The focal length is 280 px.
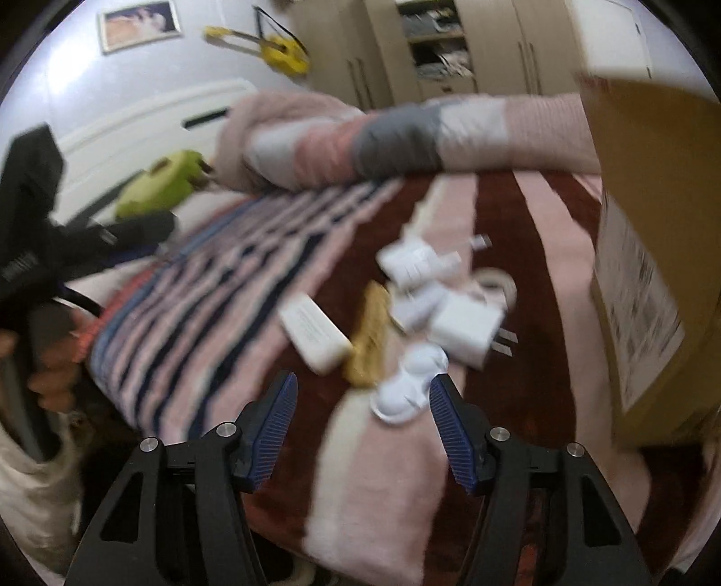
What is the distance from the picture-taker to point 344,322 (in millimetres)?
234

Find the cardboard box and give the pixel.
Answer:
(649, 253)

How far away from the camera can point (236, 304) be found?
307mm

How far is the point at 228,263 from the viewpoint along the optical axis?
407 millimetres

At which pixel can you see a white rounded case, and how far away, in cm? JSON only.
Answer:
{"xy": [408, 383], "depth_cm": 16.4}

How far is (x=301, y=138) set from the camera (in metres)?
0.564

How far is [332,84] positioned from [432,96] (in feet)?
2.594

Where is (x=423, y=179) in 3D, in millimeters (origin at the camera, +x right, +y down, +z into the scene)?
(126, -253, 499)

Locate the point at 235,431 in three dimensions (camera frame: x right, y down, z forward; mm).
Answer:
(-38, 37, 72)

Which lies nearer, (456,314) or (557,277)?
(456,314)

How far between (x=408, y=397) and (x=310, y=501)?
0.088 meters

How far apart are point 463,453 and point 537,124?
23.78 inches

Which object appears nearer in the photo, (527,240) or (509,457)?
(509,457)

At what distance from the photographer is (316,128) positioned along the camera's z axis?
1.907 feet

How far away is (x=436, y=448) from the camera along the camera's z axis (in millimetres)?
139

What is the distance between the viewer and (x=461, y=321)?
0.174 meters

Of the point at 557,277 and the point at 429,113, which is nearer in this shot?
the point at 557,277

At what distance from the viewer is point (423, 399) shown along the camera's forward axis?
15.3 centimetres

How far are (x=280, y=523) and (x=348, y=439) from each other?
0.238 ft
